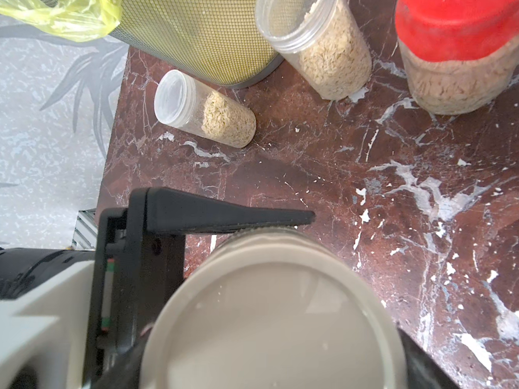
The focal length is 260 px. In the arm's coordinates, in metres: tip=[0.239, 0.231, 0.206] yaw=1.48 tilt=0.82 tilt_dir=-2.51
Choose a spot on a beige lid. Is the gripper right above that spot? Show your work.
Beige lid: at (271, 330)
Going straight down, the gripper lands at: (273, 338)
Offset right in the image ≈ 0.011 m
Offset up in the image ≈ 0.010 m
Image right, in the arm's axes = (cos(yaw), sin(yaw)) = (cos(1.48), sin(1.48)) = (0.091, 0.996)
Image up, in the arm's axes = (-sin(yaw), cos(yaw)) = (-0.996, 0.091)
Move = offset right × image right + offset up × image up = 0.011 × (0.091, 0.996) + 0.010 × (-0.996, 0.091) = (-0.009, 0.012) m
New position = tip + move = (0.239, 0.231) + (-0.009, 0.012) = (0.230, 0.243) m
Distance to move = √((-0.009)² + 0.012²) = 0.015 m
Lined up (within 0.02 m)? 0.015 < 0.02, so yes
